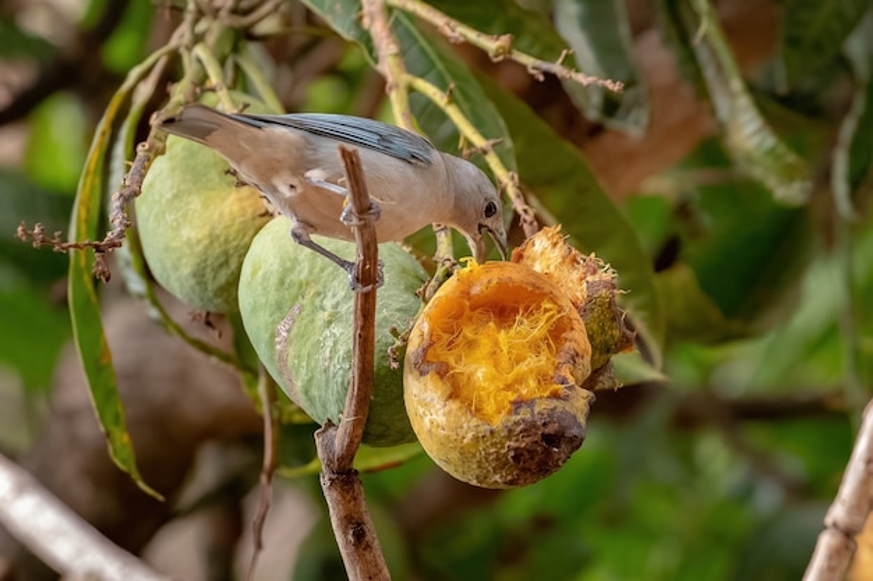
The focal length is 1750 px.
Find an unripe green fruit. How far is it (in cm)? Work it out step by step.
Location: (325, 325)
Opposite edges: (261, 230), (403, 442)
Apparent span = √((403 - 261)² + (442 - 230)²) = 255 px
True span ≈ 8.9 cm
Distance from the camera = focal length · true span / apparent span = 1750 · 8.9 / 255 = 61.1 cm
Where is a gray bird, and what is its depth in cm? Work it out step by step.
Location: (321, 174)
Opposite edges: (156, 121), (502, 219)
Apparent span = √((502 - 156)² + (219 - 121)²) = 360 px
True span ≈ 12.9 cm
Distance from the camera = focal length · true span / apparent span = 1750 · 12.9 / 360 = 62.7 cm
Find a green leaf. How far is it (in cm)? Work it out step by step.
Location: (91, 300)
Opposite edges: (113, 96), (147, 492)
Apparent span = √((147 - 113)² + (492 - 96)²) = 397 px
True span ≈ 16.3 cm
Distance from the camera = focal length · true span / apparent span = 1750 · 16.3 / 397 = 71.9 cm
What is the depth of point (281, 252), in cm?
62.3
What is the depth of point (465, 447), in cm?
54.4
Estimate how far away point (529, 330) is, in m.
0.578
